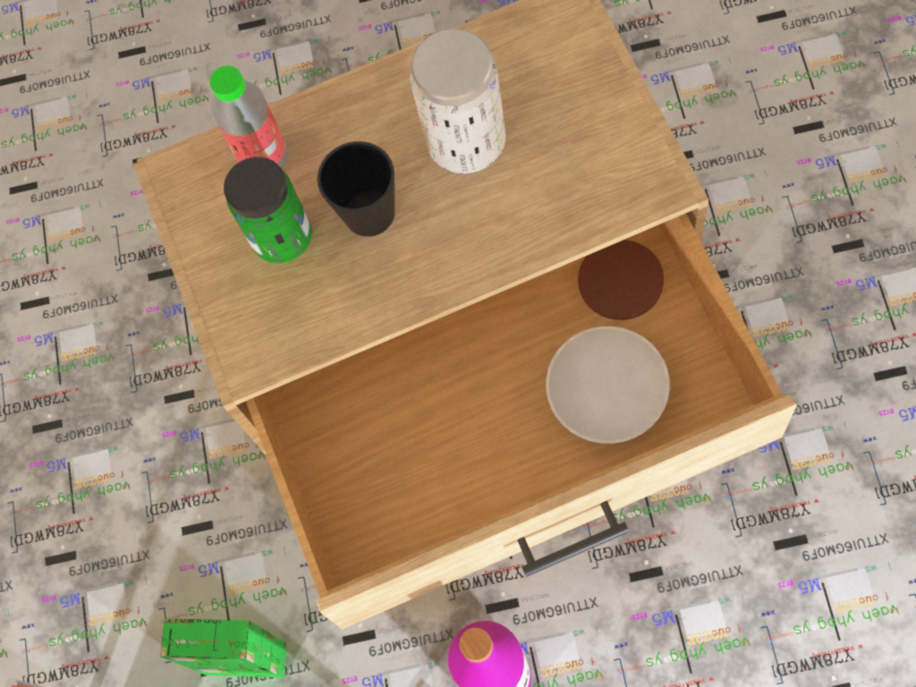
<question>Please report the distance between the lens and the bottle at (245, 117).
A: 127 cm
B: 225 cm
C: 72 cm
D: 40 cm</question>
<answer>A</answer>
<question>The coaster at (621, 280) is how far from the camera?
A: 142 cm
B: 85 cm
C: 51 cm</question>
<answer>A</answer>
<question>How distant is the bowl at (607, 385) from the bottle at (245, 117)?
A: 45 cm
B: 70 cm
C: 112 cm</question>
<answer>A</answer>
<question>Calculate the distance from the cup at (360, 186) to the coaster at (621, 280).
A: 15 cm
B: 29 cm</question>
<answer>B</answer>
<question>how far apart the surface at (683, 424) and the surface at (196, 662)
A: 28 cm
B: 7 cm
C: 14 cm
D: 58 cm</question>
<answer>D</answer>
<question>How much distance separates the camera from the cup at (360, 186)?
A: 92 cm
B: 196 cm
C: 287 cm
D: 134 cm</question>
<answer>D</answer>
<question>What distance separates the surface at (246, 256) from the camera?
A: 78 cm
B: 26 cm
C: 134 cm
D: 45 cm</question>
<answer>C</answer>
